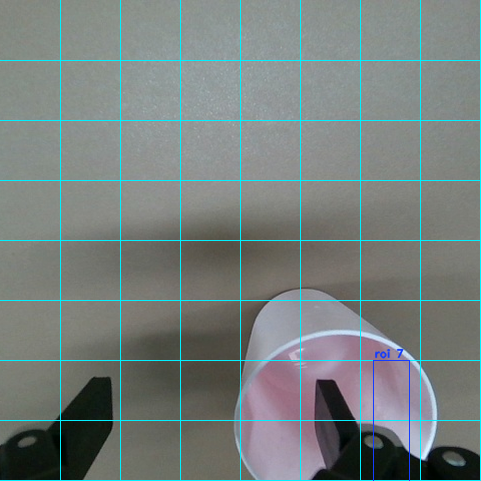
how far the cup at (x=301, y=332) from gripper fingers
Straight-line range from the fingertips to the cup at (x=301, y=332): 47 mm.
